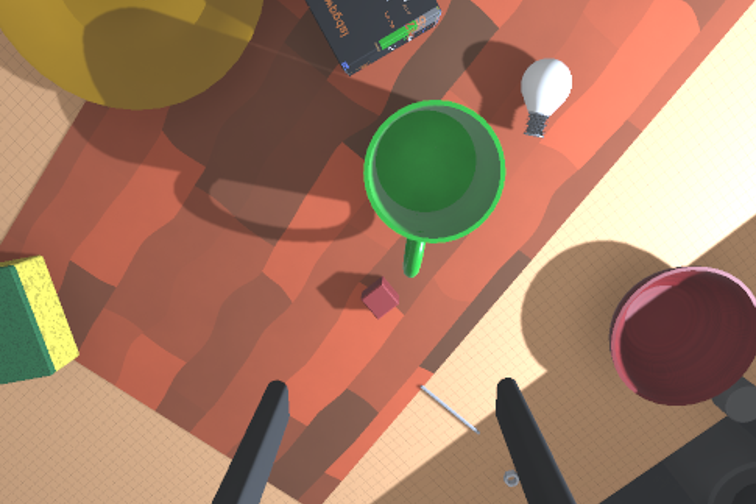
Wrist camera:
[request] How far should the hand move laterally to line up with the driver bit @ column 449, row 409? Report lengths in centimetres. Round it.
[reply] 5 cm right or so.
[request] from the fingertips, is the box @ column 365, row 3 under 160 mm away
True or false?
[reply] False.
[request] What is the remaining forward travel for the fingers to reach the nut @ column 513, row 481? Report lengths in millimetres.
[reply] 323 mm.
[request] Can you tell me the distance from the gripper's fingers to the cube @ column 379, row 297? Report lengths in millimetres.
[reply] Roughly 313 mm.
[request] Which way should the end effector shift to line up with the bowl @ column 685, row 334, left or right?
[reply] From what I can see, right.
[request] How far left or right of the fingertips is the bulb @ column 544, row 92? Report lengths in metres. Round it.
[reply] 0.11 m right, roughly.
